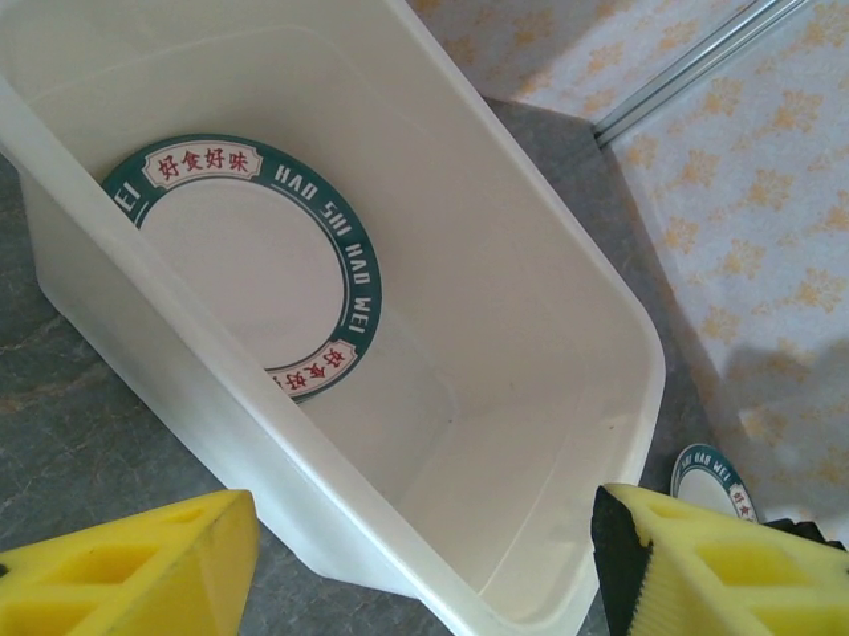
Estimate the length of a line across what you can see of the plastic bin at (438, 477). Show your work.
Actual span ≈ 25.9 cm
Edge pixels: (161, 417), (511, 140)
Span in pixels = √((511 - 161)² + (417 - 140)²) = 446 px
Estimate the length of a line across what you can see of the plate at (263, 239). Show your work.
Actual span ≈ 17.8 cm
Edge pixels: (172, 138), (365, 352)
Span in pixels = √((365 - 172)² + (352 - 138)²) = 288 px
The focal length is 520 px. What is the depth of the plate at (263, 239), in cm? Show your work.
Distance = focal length · actual span / span in pixels = 520 · 17.8 / 288 = 32.1 cm
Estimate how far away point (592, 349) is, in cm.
34.8
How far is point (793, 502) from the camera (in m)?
0.678
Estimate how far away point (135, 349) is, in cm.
24.5
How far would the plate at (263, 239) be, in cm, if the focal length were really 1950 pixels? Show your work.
Distance = focal length · actual span / span in pixels = 1950 · 17.8 / 288 = 120.5 cm
